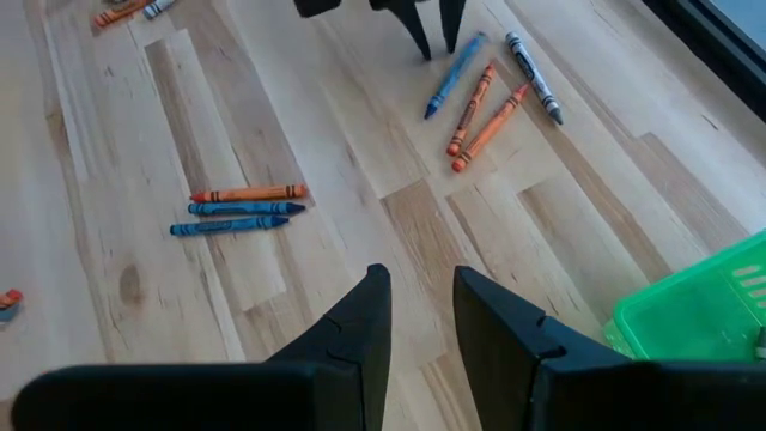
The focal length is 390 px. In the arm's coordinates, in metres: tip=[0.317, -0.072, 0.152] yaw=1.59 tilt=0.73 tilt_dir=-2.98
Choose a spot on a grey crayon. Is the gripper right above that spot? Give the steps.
Grey crayon: at (530, 70)
Where the gripper would land: (436, 328)
Gap right in the image ~ 0.082 m
Gap up in the image ~ 0.196 m
Image right, in the arm's axes = (cos(yaw), sin(yaw)) = (cos(1.59), sin(1.59)) = (-0.019, 1.000)
Image up, in the arm's axes = (-sin(yaw), cos(yaw)) = (-1.000, -0.019)
Move = gap right * image right + gap up * image up = 0.082 * (-0.019, 1.000) + 0.196 * (-1.000, -0.019) = (-0.198, 0.078) m
New position = tip + move = (0.317, -0.072) + (-0.198, 0.078) = (0.119, 0.006) m
Distance to move = sqrt((-0.198)**2 + 0.078**2) = 0.213 m
Lined up (within 0.02 m)? 0.213 >= 0.02, so no
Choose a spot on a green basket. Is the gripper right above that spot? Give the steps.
Green basket: at (692, 319)
Where the gripper would land: (436, 328)
Gap right in the image ~ 0.162 m
Gap up in the image ~ 0.004 m
Image right, in the arm's axes = (cos(yaw), sin(yaw)) = (cos(1.59), sin(1.59)) = (-0.019, 1.000)
Image up, in the arm's axes = (-sin(yaw), cos(yaw)) = (-1.000, -0.019)
Move = gap right * image right + gap up * image up = 0.162 * (-0.019, 1.000) + 0.004 * (-1.000, -0.019) = (-0.007, 0.162) m
New position = tip + move = (0.317, -0.072) + (-0.007, 0.162) = (0.310, 0.090) m
Distance to move = sqrt((-0.007)**2 + 0.162**2) = 0.162 m
Lined up (within 0.02 m)? 0.162 >= 0.02, so no
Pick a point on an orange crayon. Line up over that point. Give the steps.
Orange crayon: at (496, 123)
Where the gripper would land: (436, 328)
Gap right in the image ~ 0.051 m
Gap up in the image ~ 0.149 m
Image right, in the arm's axes = (cos(yaw), sin(yaw)) = (cos(1.59), sin(1.59)) = (-0.019, 1.000)
Image up, in the arm's axes = (-sin(yaw), cos(yaw)) = (-1.000, -0.019)
Move = gap right * image right + gap up * image up = 0.051 * (-0.019, 1.000) + 0.149 * (-1.000, -0.019) = (-0.150, 0.048) m
New position = tip + move = (0.317, -0.072) + (-0.150, 0.048) = (0.167, -0.024) m
Distance to move = sqrt((-0.150)**2 + 0.048**2) = 0.157 m
Already lined up (within 0.02 m)? 0.157 >= 0.02, so no
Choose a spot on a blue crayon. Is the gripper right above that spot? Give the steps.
Blue crayon: at (474, 46)
Where the gripper would land: (436, 328)
Gap right in the image ~ 0.040 m
Gap up in the image ~ 0.228 m
Image right, in the arm's axes = (cos(yaw), sin(yaw)) = (cos(1.59), sin(1.59)) = (-0.019, 1.000)
Image up, in the arm's axes = (-sin(yaw), cos(yaw)) = (-1.000, -0.019)
Move = gap right * image right + gap up * image up = 0.040 * (-0.019, 1.000) + 0.228 * (-1.000, -0.019) = (-0.229, 0.036) m
New position = tip + move = (0.317, -0.072) + (-0.229, 0.036) = (0.088, -0.036) m
Distance to move = sqrt((-0.229)**2 + 0.036**2) = 0.232 m
Lined up (within 0.02 m)? 0.232 >= 0.02, so no
